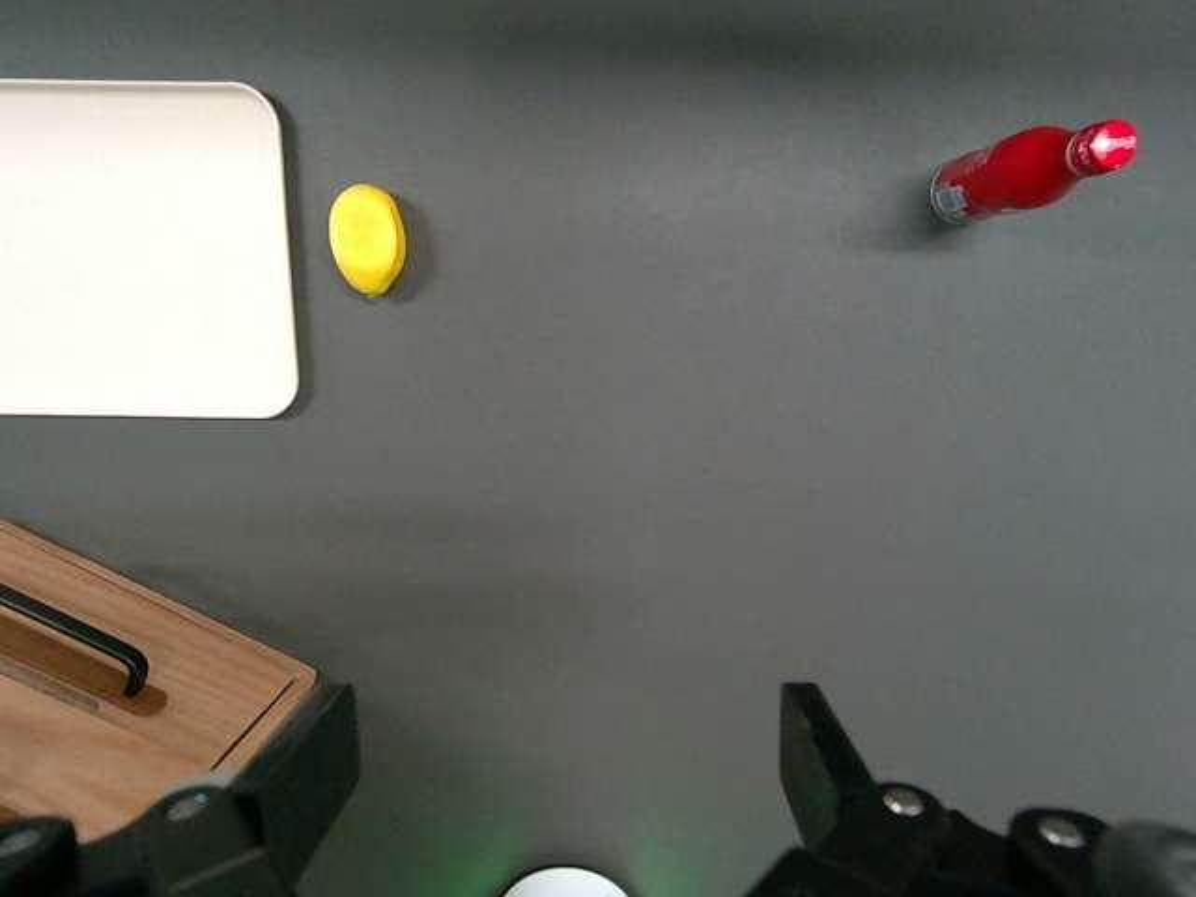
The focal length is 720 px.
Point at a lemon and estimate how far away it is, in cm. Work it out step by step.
Location: (367, 238)
Edge pixels: (350, 188), (385, 291)
Size in pixels = √((385 - 350)² + (291 - 188)²) = 109 px
Actual size ≈ 8.2 cm
Distance = focal length × actual size / size in pixels = 720 × 8.2 / 109 = 54.2 cm
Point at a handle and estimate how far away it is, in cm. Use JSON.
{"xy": [14, 598], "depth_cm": 52.8}
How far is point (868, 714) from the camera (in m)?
0.69
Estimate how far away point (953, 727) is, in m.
0.69
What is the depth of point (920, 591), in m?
0.66
